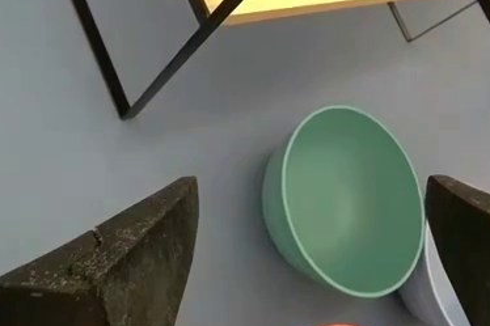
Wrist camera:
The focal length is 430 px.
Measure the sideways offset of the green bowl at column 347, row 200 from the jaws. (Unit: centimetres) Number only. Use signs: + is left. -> -5.7
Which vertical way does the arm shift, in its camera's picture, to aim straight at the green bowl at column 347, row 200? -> down
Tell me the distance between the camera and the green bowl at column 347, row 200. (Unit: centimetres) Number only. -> 40.1
